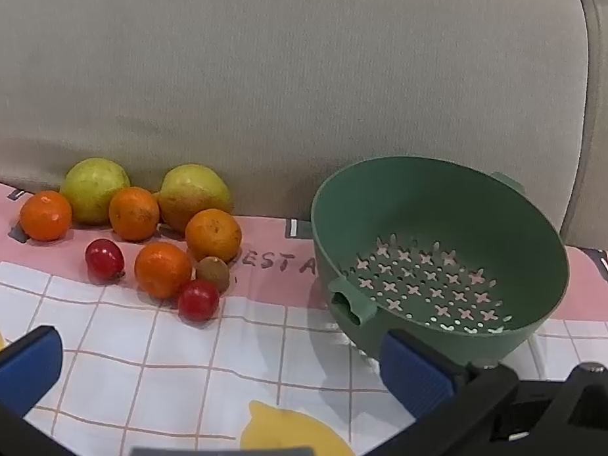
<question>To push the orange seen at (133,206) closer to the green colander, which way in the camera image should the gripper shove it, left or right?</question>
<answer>right</answer>
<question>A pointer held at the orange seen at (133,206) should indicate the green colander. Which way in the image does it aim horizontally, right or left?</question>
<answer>right</answer>
